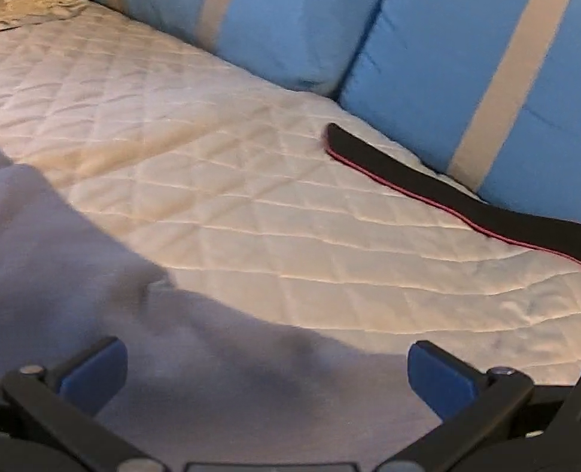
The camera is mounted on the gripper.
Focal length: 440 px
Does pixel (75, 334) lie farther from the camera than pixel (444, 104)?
no
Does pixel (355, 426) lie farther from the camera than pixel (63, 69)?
no
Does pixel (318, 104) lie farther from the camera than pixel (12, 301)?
yes
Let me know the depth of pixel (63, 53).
Depth: 17.6 in.
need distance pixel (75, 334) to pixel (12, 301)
I'd say 1.3 in.
